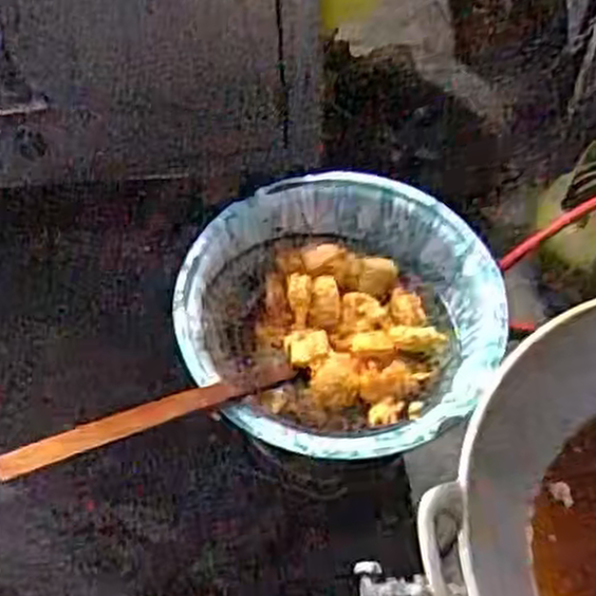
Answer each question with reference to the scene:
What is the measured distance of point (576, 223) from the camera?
1.488 metres

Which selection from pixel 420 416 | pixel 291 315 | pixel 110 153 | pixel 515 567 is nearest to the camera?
pixel 515 567

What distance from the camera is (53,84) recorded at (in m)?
1.253

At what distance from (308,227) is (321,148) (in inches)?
24.26

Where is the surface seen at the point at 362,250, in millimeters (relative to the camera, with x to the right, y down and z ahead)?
(89, -67, 1186)

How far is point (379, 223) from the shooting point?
117.3 centimetres

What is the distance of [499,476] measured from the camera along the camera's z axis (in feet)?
2.909

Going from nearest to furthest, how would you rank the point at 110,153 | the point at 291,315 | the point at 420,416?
the point at 420,416 → the point at 291,315 → the point at 110,153

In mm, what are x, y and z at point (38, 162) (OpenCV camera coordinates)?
(-435, -228, 1367)

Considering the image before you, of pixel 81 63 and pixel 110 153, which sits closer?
pixel 81 63

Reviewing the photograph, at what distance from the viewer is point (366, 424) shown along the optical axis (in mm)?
1071

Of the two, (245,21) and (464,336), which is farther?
(245,21)

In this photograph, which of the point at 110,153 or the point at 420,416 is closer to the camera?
the point at 420,416

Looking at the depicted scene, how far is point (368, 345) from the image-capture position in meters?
1.135

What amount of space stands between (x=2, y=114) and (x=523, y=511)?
924 millimetres

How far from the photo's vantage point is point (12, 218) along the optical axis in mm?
1434

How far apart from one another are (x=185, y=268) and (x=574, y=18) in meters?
1.044

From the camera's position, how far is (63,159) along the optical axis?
1.384 m

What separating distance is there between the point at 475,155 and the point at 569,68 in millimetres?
245

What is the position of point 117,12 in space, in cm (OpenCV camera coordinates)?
(-25.9, -41.3, 117.4)

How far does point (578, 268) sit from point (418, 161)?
44.6cm

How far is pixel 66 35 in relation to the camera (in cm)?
119.1

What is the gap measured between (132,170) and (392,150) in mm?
598
